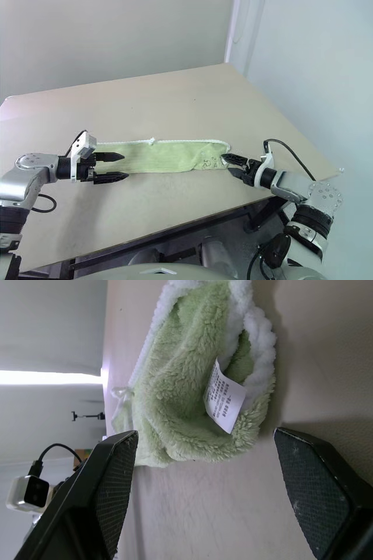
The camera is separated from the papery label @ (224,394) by 0.096 m.
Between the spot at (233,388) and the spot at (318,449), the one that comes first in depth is the spot at (318,449).
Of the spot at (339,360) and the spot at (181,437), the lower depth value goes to the spot at (339,360).
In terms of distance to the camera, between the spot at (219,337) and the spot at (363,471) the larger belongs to the spot at (219,337).
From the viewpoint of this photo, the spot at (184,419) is 0.114 m away.
